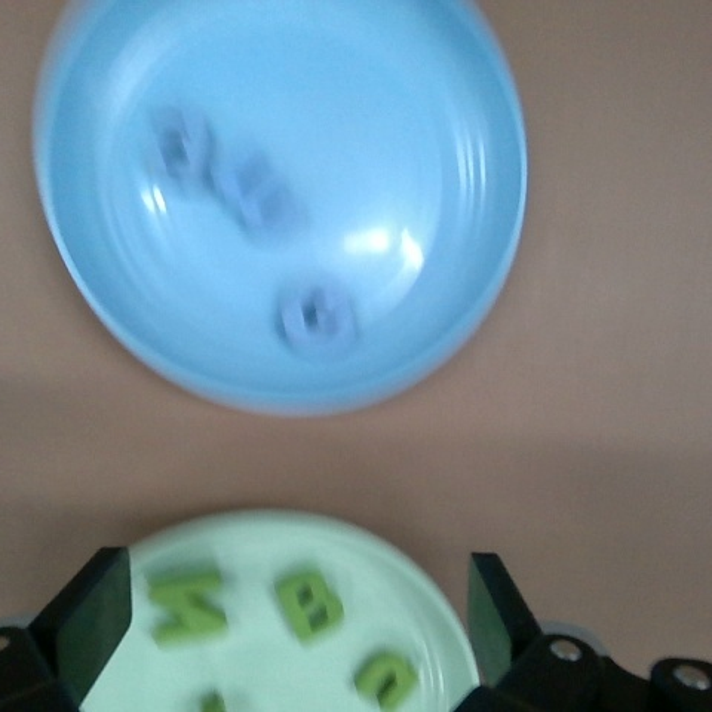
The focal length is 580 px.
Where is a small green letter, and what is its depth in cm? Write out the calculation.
Position in the image: (181, 594)
Edge pixels: (183, 574), (191, 639)
Size in the image = √((191 − 183)² + (639 − 574)²) = 65 px
Physical size ≈ 2.8 cm
Distance from the camera = focal length × physical size / size in the image = 580 × 2.8 / 65 = 25.0 cm
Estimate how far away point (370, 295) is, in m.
0.246
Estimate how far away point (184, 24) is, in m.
0.226
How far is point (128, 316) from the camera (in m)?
0.225
